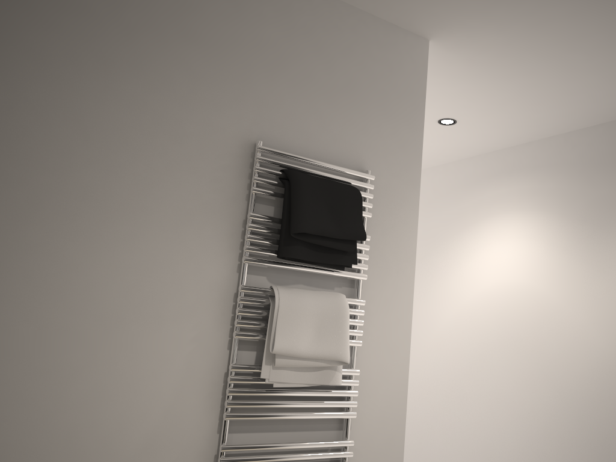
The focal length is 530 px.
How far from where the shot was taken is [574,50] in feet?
7.18

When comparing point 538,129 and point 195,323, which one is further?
point 538,129

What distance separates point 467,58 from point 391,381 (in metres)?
1.41

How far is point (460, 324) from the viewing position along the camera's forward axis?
3495 millimetres

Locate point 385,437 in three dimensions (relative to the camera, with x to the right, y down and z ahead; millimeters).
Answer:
(274, 794, 1890)

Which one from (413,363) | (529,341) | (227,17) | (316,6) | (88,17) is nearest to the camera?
(88,17)

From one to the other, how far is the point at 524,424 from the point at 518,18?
218cm

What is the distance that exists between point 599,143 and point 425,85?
1.31 metres

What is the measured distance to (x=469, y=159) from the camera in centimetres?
369

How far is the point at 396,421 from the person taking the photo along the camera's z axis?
6.31ft

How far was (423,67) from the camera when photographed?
2.18m

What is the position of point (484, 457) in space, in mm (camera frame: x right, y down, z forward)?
(1045, 1444, 3156)

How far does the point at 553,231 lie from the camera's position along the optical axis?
119 inches

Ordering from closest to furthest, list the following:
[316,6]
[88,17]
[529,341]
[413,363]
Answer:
[88,17]
[316,6]
[529,341]
[413,363]

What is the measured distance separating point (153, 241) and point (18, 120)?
0.47m

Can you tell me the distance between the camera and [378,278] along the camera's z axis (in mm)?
1949

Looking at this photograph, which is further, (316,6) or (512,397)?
(512,397)

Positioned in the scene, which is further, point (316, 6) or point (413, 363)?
point (413, 363)

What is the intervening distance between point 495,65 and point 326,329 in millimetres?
1457

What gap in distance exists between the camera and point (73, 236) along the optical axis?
144 cm

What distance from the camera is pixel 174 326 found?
155 centimetres

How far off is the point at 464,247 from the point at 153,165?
2.54 meters

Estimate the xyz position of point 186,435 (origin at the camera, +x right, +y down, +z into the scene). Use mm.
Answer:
(-350, 641, 1537)
